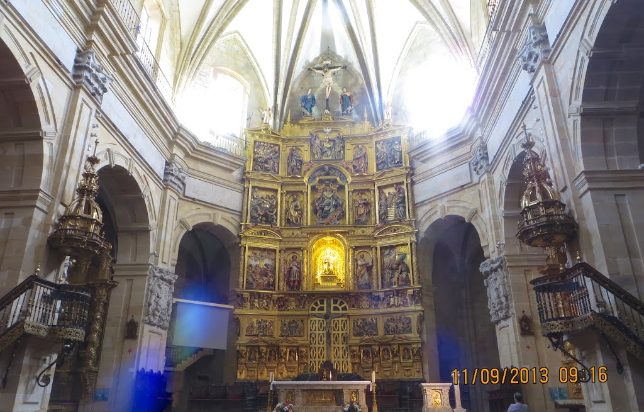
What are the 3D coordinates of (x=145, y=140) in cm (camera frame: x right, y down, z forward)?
(-506, -188, 1455)

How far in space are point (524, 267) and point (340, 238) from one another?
7.04 meters

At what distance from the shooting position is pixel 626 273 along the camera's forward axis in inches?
302

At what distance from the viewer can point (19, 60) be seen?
8.73 metres

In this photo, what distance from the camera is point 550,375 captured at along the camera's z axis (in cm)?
1188

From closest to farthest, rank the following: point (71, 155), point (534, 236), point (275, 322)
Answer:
1. point (534, 236)
2. point (71, 155)
3. point (275, 322)

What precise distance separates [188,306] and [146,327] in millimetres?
2278

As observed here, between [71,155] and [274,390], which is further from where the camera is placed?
[274,390]

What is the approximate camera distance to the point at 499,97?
43.5 feet

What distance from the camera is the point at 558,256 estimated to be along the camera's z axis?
875 centimetres

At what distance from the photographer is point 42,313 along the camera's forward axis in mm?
8586

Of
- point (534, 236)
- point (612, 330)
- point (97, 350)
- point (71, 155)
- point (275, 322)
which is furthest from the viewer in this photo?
point (275, 322)

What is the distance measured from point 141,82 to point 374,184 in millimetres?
8990

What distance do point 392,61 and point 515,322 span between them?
1185 centimetres

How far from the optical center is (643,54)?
26.9 ft

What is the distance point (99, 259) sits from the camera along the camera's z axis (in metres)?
11.7

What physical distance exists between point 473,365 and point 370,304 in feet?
14.1

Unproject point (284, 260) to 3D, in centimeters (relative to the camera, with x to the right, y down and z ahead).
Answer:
(-135, 195, 1831)

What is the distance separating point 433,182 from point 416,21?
653cm

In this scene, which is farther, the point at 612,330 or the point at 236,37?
the point at 236,37

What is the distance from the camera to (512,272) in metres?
12.9

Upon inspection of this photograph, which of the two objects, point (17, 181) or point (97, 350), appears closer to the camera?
point (17, 181)

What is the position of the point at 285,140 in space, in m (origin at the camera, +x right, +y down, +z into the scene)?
(-1.42, -2.56, 19.88)
